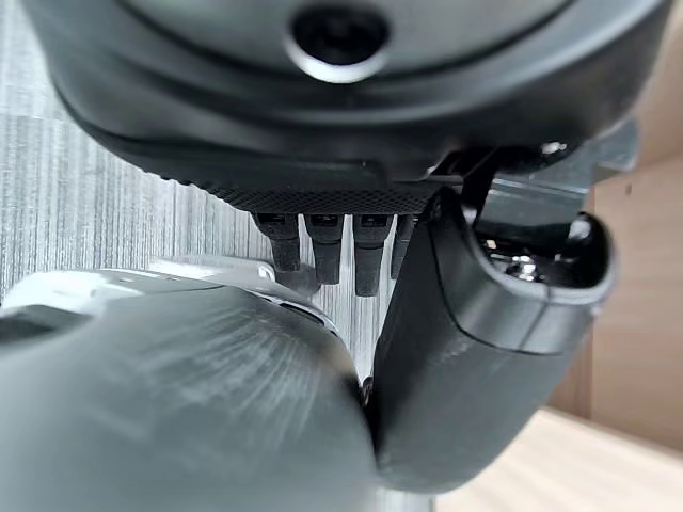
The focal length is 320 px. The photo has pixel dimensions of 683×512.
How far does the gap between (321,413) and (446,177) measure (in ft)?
0.19

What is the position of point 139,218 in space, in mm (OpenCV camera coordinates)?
(-321, -73, 477)

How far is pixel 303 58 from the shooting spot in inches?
1.73

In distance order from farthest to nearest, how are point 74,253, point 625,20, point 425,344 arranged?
point 74,253 → point 425,344 → point 625,20

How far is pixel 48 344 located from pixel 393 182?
7.6 cm

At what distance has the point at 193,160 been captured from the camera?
61 mm

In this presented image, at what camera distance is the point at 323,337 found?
0.10 metres

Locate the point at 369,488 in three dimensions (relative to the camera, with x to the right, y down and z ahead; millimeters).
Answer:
(3, 52, 76)

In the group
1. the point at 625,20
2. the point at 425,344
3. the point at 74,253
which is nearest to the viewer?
the point at 625,20

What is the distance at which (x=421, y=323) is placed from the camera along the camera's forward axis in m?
0.06

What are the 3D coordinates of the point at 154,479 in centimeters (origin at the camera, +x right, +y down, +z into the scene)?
(-3.2, 3.3, 5.0)

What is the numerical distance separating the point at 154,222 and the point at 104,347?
1.631ft

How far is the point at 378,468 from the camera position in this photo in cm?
8.1

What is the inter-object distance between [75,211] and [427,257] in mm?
572

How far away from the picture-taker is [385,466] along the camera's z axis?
3.15 inches

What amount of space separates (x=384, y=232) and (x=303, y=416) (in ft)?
0.26

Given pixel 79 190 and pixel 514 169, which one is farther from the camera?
pixel 79 190

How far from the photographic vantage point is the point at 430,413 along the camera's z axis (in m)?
0.07

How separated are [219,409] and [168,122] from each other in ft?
0.17

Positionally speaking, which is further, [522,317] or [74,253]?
[74,253]

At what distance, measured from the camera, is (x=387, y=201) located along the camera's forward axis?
0.269ft

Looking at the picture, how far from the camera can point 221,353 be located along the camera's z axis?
0.244 feet

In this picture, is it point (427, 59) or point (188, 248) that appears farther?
point (188, 248)
